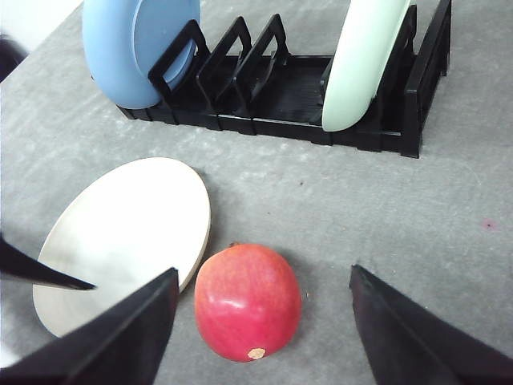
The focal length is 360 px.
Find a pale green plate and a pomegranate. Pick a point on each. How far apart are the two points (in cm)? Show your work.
Pale green plate: at (365, 56), depth ~ 23.0 cm
Pomegranate: at (247, 301), depth ~ 22.9 cm
Difference in the image plane ~ 17.1 cm
Depth difference = 23.0 - 22.9 = 0.1 cm
Distance = sqrt(difference in the image plane**2 + depth difference**2) = sqrt(17.1**2 + 0.1**2) = 17.1 cm
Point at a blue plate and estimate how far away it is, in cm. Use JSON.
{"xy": [137, 48], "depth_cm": 38.4}
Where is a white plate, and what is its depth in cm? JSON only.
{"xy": [129, 225], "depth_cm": 40.3}
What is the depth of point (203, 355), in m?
0.292
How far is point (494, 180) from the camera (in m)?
0.285
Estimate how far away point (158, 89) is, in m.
0.431
